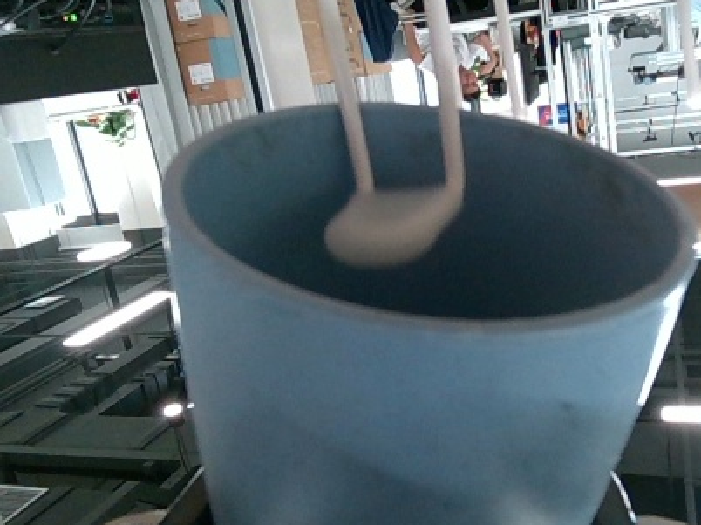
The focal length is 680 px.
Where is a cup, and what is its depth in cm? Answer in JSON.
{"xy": [414, 429], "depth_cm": 7.5}
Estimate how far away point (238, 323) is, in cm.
7.6
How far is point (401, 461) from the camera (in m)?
0.077
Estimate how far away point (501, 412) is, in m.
0.075
